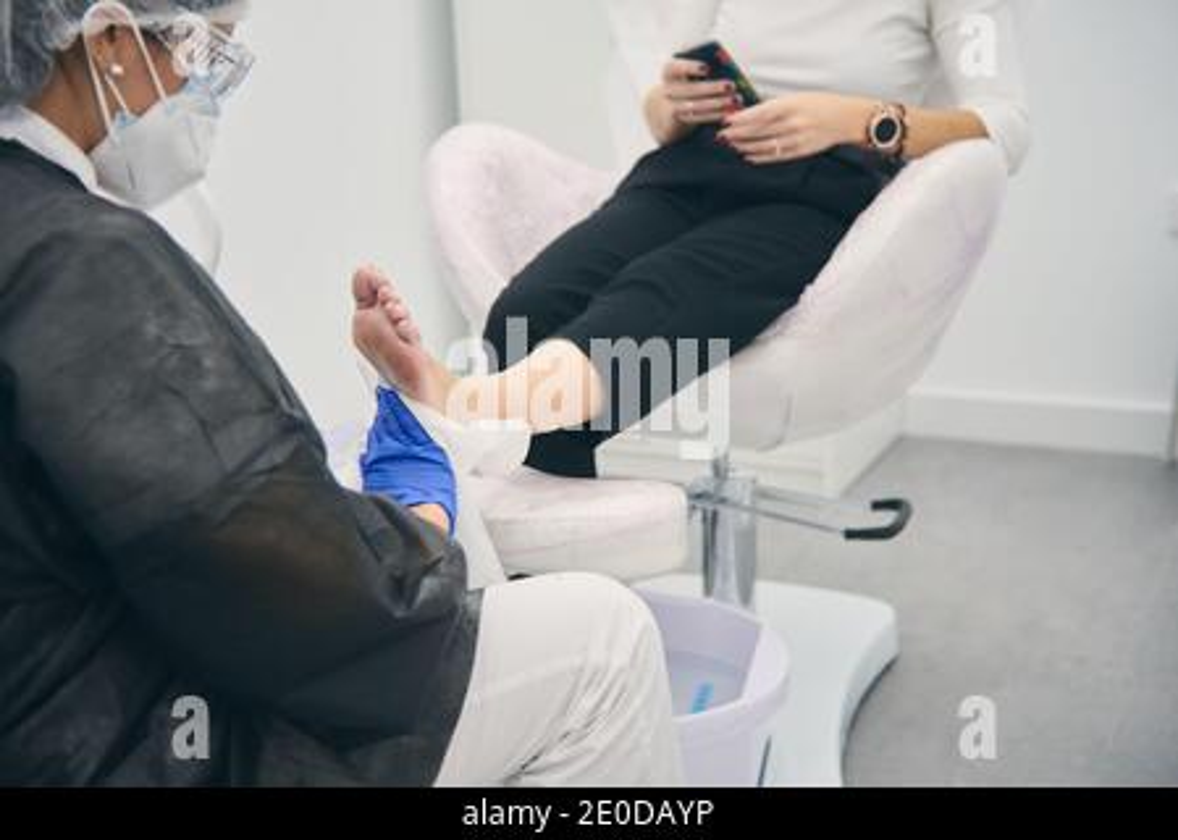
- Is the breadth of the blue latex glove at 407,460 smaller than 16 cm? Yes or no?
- Yes.
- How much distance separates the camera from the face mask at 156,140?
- 213.9 cm.
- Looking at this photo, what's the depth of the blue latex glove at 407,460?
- 244.1 cm.
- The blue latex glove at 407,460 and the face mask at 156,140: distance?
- 52.8 cm.
